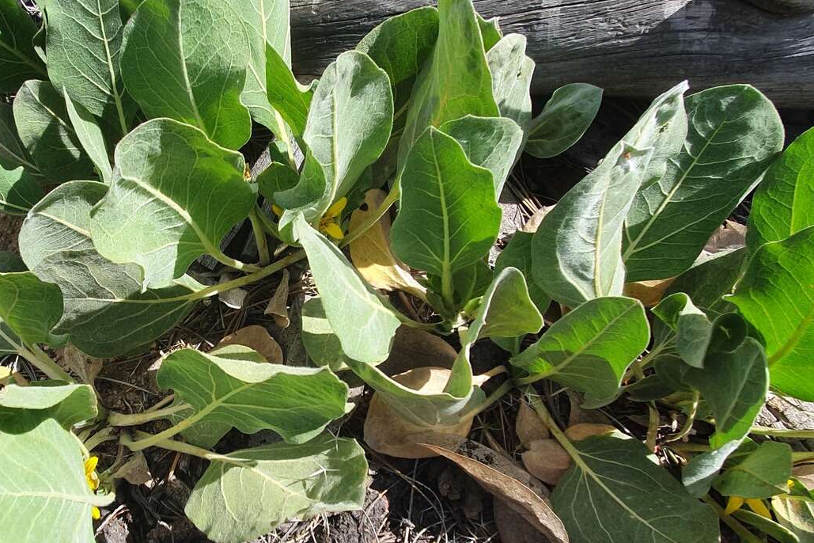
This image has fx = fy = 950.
Query: Which is closest to the camera between the spot at [325, 25] and the plant stem @ [176, 449]? Use a full sentence.
Result: Looking at the spot at [325, 25] and the plant stem @ [176, 449], what sits nearer the lens is the plant stem @ [176, 449].
Query: The spot at [621, 470] nearer to the lens than the spot at [607, 34]?
Result: yes
Query: Can you estimate how far the spot at [607, 34] is from the plant stem @ [176, 449] (centimetres)? Use a full sentence.
Result: The plant stem @ [176, 449] and the spot at [607, 34] sit about 35.4 centimeters from each other.
Query: Depth estimate for the spot at [634, 33], please. In centimetres, please. Use a full sentence.
Result: From the lens, the spot at [634, 33] is about 56.2 centimeters away.
Query: Give me the direct distance from the spot at [325, 25] to the spot at [634, 33]. In centimetres, please. Use a full sentence.
Result: The segment joining the spot at [325, 25] and the spot at [634, 33] has a length of 19.1 centimeters.
